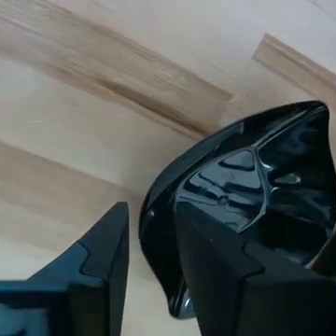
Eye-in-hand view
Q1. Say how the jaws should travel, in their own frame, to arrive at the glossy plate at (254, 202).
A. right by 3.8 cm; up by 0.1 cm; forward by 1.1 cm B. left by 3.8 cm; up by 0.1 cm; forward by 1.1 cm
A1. A.

